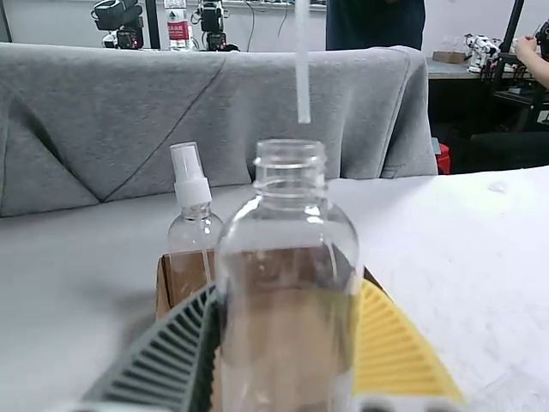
From the viewpoint of this photo, the open bottle at (287, 284) is 4 inches away.
The depth of the cardboard box at (176, 278) is 11 inches.
Taking depth into account, the open bottle at (287, 284) and the spot at (507, 329) are 11 inches apart.
Measured in 3D, the distance from the cardboard box at (176, 278) to the spot at (218, 166) is 7 inches.
